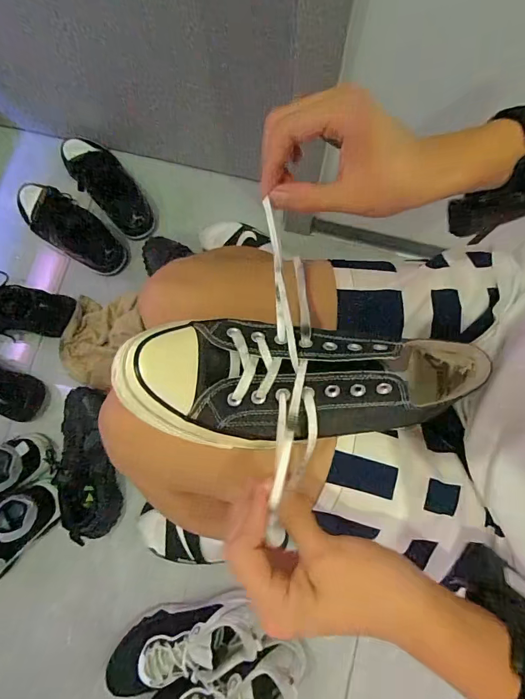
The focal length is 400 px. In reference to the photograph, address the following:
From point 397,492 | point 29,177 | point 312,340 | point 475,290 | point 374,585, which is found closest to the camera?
point 374,585

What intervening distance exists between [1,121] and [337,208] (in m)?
1.036

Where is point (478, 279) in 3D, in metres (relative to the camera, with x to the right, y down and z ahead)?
(0.229, -0.074, 0.422)

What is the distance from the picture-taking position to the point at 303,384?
11.86 inches

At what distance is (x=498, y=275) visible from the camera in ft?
1.378

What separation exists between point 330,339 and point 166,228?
2.383 ft

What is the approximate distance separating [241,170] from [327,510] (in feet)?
2.724

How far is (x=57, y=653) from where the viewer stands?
75.8 cm

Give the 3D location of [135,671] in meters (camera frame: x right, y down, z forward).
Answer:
(-0.227, 0.577, 0.714)

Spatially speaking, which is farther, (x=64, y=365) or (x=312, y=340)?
(x=64, y=365)

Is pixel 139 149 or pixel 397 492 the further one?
pixel 139 149

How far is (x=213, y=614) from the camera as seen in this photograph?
72.4cm

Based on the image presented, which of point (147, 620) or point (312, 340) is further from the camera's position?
point (147, 620)

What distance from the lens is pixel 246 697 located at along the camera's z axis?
2.216ft

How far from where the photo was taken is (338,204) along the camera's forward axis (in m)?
0.291

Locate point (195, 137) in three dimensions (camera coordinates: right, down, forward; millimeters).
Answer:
(-146, -465, 875)

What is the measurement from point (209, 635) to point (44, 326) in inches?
27.18

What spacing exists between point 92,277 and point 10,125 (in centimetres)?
43.4

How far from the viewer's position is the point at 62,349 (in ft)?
2.864

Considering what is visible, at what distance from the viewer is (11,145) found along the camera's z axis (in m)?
0.970

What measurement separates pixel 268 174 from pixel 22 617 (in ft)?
3.058

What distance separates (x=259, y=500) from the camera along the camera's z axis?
10.93 inches

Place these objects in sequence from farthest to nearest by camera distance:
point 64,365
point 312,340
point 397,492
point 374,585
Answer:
1. point 64,365
2. point 397,492
3. point 312,340
4. point 374,585
